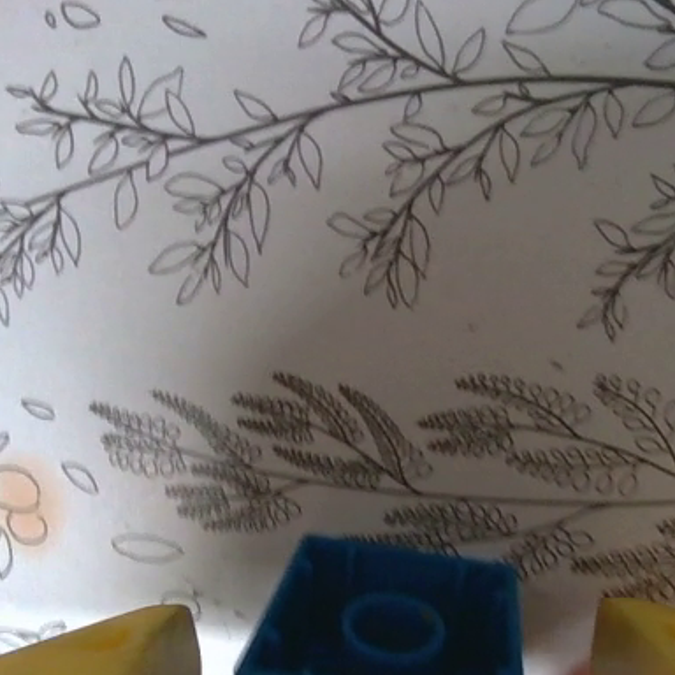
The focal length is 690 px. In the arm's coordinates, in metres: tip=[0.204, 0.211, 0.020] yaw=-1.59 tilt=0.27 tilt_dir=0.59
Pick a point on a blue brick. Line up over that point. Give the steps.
Blue brick: at (384, 653)
Spot straight below the gripper: (397, 633)
Gap right in the picture ≈ 0.000 m
Gap up in the picture ≈ 0.005 m (as if seen from straight overhead; perspective puts the point's pixel below the landing spot)
Picture right, in the arm's axes = (cos(yaw), sin(yaw)) = (cos(-1.59), sin(-1.59)) = (-0.019, -1.000)
Picture up, in the arm's axes = (-sin(yaw), cos(yaw)) = (1.000, -0.019)
Move = gap right × picture right + gap up × picture up = 0.000 × (-0.019, -1.000) + 0.005 × (1.000, -0.019) = (0.005, 0.000) m
Goal = tip + move = (0.204, 0.211) + (0.005, 0.000) = (0.209, 0.211) m
Length of the move = √(0.005² + 0.000²) = 0.005 m
Already lined up (within 0.02 m)? 0.005 < 0.02, so yes
